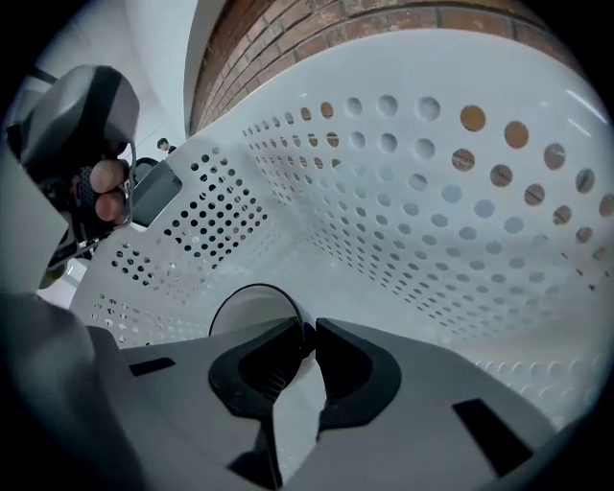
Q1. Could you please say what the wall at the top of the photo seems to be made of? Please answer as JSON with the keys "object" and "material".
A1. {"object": "wall", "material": "brick"}

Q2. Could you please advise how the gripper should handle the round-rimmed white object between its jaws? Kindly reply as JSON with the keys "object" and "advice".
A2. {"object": "round-rimmed white object", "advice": "Please hold it gently by the rim, keep the grip steady, and lift slowly so that it doesn't slip or knock against the surrounding sides."}

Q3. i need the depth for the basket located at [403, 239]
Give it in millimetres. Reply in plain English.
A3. I'd estimate 86 mm.

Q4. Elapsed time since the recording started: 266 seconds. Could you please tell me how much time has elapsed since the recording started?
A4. 266 seconds.

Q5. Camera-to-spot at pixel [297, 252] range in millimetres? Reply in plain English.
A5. It's about 240 mm away.

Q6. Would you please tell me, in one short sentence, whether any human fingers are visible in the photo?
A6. Yes, some fingers are visible on the left side.

